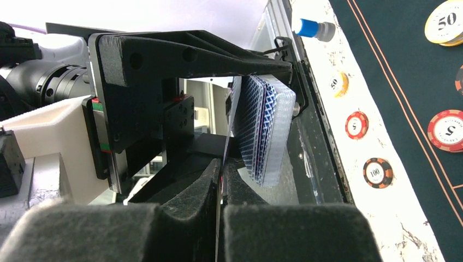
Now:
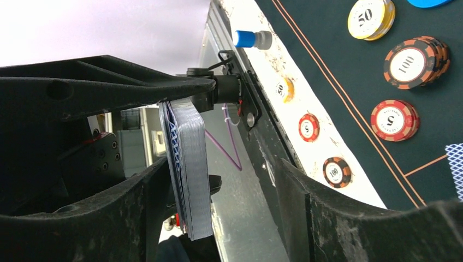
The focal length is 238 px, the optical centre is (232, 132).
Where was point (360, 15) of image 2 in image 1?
[442, 18]
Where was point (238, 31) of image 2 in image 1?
[302, 20]
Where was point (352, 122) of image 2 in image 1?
[405, 126]
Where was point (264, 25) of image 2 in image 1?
[329, 17]
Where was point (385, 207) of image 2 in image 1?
[423, 214]
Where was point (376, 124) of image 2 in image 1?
[433, 131]
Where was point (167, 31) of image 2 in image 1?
[227, 11]
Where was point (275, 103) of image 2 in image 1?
[325, 97]
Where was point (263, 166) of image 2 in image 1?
[300, 155]
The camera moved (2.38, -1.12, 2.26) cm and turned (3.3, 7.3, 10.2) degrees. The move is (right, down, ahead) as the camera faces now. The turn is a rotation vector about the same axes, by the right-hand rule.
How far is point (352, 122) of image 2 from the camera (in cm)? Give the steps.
Match in image 1: (405, 126)
Lens distortion: small
With the camera's turn undone = (405, 126) rotated by (-3.3, -7.3, -10.2) degrees = (360, 114)
Disparity in x = 360 - 352 = 8 px, too small to triangulate
Depth: about 28.0 cm
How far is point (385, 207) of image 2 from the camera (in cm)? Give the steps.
Match in image 1: (423, 214)
Lens distortion: small
With the camera's turn undone = (423, 214) rotated by (-3.3, -7.3, -10.2) degrees = (392, 191)
Disparity in y = 191 - 207 = -16 px
Pixels from centre = 191 - 132 = 59 px
Depth = (focal length * move down - pixels from centre * move ahead) / disparity = (238 * (-1.12) - 59 * 2.26) / (-16) = (-266.56 - 133.34) / (-16) = -399.9 / (-16) = 25.0 cm
